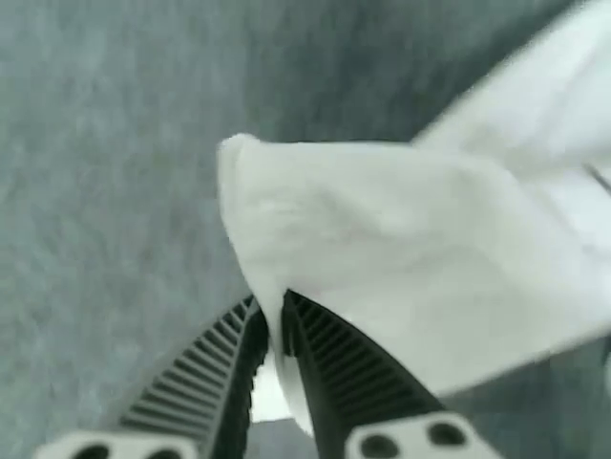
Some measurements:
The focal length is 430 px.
The camera sees the spot at pixel x=86, y=154 at a depth of 20.1 centimeters.
The estimated depth of the spot at pixel x=408, y=116 from the camera is 18.4 centimeters.
The vector from the spot at pixel x=163, y=50 to the spot at pixel x=93, y=123 has a length of 4.7 centimeters.
The z-distance from the camera to the spot at pixel x=228, y=409 is 8.6 centimeters.
The image puts the spot at pixel x=163, y=50 at a depth of 19.0 centimeters.
The Euclidean distance from the spot at pixel x=408, y=116 to the spot at pixel x=86, y=154 measures 14.7 centimeters.
